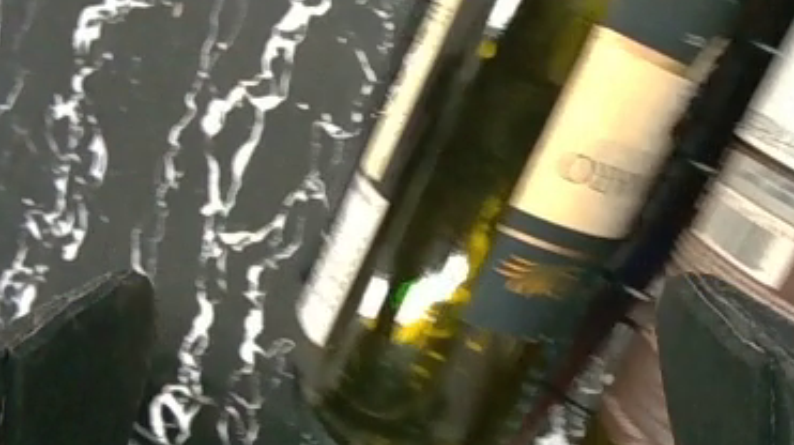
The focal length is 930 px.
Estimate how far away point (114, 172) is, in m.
0.529
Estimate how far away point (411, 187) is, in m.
0.239
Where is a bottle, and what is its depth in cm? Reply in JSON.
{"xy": [576, 24], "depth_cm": 22.3}
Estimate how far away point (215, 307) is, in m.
0.500
